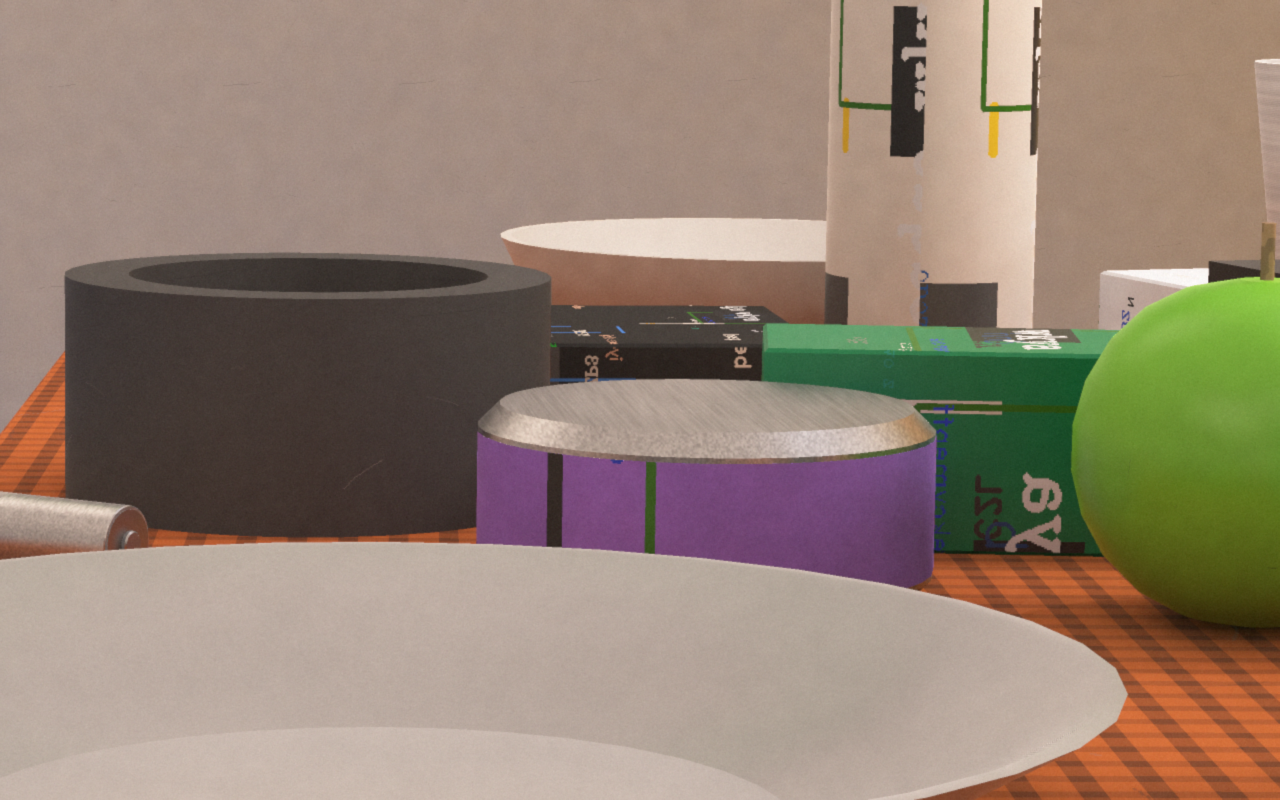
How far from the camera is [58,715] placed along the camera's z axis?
558 millimetres

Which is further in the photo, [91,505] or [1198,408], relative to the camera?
[91,505]

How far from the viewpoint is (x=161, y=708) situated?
56.8cm

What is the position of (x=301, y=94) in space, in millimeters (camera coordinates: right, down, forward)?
(-314, -283, 3552)

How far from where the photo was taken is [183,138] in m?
3.50

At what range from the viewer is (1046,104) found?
398.3 centimetres

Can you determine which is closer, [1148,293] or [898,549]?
[898,549]

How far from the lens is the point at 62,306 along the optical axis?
3.46 meters

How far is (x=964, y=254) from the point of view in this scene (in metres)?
0.95

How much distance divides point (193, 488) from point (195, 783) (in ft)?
0.79

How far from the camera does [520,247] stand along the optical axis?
104.9 cm

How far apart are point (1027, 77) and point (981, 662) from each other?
43.3 centimetres

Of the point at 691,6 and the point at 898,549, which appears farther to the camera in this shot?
the point at 691,6

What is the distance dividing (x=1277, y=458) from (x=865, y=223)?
0.31m

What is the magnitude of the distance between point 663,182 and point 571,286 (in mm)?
2730

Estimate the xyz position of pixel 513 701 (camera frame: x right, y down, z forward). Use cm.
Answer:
(-1.9, 4.5, 57.7)

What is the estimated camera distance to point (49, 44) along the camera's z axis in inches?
134.70
